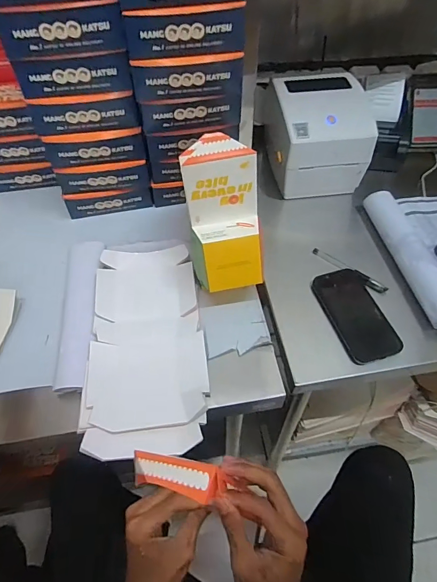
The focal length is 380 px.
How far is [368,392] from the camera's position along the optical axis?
0.884 m

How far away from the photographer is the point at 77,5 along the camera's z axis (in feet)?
1.733

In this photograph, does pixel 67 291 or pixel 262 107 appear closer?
pixel 67 291

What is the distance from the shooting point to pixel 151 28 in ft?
1.799

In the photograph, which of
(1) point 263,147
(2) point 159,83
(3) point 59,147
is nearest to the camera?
(2) point 159,83

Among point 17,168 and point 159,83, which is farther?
point 17,168

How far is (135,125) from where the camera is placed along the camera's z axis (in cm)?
67.9

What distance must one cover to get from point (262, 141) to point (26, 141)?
525mm

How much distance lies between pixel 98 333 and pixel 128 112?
1.244 feet

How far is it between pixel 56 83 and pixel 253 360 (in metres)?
0.539

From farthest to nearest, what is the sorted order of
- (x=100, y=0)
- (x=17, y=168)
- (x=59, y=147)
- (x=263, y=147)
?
(x=263, y=147)
(x=17, y=168)
(x=59, y=147)
(x=100, y=0)

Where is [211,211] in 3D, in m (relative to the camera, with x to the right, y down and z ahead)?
(-0.011, -0.125, 0.605)

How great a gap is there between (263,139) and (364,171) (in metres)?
0.276

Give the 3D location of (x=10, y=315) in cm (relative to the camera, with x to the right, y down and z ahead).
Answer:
(-35.9, 4.3, 66.5)

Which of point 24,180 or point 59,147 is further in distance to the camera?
point 24,180

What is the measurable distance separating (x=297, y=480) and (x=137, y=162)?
4.219 feet

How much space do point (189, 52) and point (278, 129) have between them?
0.257m

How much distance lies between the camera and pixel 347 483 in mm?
639

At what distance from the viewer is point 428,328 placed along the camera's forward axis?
2.069ft

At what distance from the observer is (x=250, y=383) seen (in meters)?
0.608

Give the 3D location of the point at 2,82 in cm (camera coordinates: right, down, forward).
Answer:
(-45.3, -43.8, 80.9)

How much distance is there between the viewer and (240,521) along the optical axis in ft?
1.154

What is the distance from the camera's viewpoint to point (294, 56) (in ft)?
3.514
